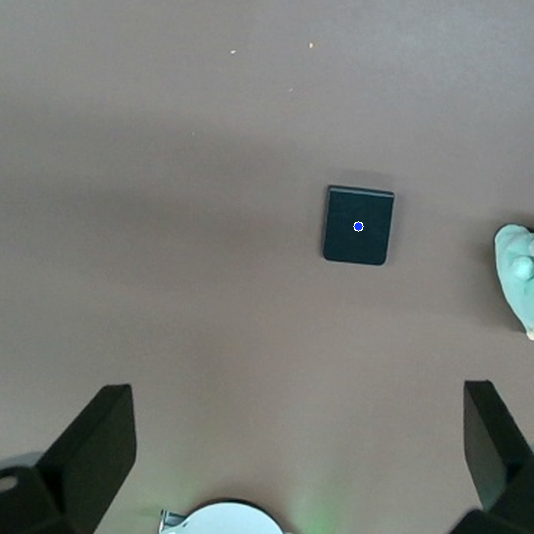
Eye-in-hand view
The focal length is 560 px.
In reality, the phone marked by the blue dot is 7 centimetres wide.
